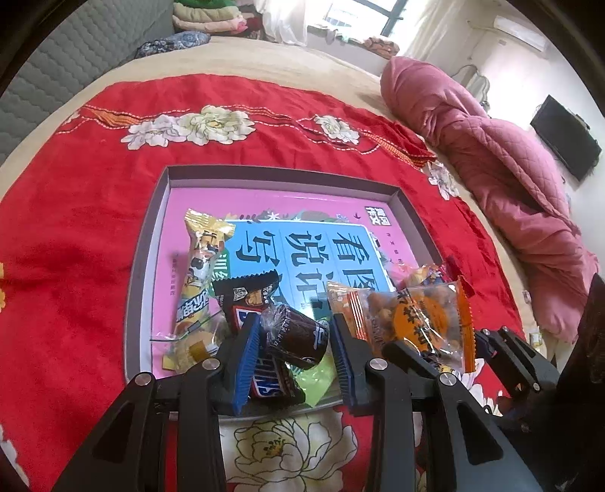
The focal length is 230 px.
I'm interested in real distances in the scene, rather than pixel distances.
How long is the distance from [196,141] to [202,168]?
0.097m

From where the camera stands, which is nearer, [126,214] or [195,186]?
[126,214]

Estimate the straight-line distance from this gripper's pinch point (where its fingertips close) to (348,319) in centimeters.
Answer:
4.7

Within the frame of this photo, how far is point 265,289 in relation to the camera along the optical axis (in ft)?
0.438

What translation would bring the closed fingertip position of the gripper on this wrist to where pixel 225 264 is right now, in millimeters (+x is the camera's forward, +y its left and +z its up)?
(64, 62, 31)

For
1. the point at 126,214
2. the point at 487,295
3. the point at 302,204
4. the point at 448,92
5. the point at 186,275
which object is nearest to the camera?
the point at 186,275

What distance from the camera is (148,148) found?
0.780 ft

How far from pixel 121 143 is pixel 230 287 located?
0.294 metres

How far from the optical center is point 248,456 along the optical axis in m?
0.115

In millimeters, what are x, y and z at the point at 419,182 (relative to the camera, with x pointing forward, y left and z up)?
(385, -232, 147)

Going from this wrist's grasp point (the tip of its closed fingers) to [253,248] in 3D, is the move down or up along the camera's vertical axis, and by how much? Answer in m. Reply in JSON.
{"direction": "up", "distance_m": 0.044}

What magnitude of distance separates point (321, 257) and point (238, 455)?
0.187 m

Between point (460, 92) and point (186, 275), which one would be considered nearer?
point (186, 275)

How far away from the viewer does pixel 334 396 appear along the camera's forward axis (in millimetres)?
135

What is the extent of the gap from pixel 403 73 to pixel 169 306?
2.784ft

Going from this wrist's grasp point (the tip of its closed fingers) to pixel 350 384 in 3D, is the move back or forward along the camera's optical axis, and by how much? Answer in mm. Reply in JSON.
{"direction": "back", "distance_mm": 58}

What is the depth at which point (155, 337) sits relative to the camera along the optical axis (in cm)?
14.2

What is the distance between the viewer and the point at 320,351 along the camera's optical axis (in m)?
0.108

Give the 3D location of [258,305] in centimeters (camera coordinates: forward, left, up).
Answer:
(12.9, 2.2, -2.6)

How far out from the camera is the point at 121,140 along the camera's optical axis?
23.3 cm

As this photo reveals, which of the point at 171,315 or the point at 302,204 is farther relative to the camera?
the point at 302,204

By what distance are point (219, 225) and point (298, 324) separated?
0.327 feet

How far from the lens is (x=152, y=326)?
146mm

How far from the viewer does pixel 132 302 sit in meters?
0.128

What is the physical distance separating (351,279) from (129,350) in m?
0.197

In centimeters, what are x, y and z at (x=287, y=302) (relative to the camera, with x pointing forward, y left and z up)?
(19.0, 0.9, -3.6)

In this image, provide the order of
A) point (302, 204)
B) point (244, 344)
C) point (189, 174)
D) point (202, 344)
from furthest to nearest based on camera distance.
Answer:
1. point (302, 204)
2. point (189, 174)
3. point (202, 344)
4. point (244, 344)
